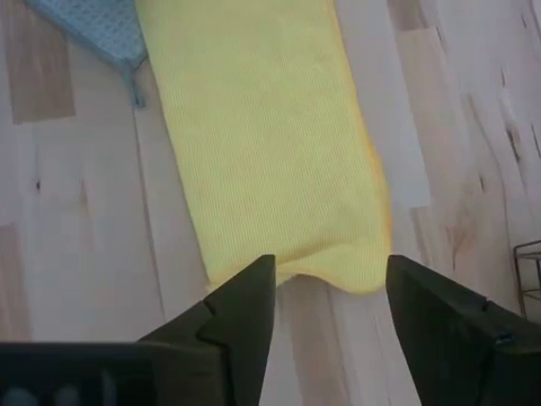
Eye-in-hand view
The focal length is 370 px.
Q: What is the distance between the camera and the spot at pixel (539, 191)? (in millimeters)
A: 283 millimeters
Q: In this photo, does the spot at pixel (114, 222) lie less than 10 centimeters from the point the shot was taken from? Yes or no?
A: no
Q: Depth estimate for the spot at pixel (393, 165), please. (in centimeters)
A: 28.6 centimeters
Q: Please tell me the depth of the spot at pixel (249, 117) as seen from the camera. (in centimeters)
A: 28.1 centimeters
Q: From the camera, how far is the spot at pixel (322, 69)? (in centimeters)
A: 29.2 centimeters
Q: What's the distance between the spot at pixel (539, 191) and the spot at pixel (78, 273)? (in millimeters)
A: 367 millimeters
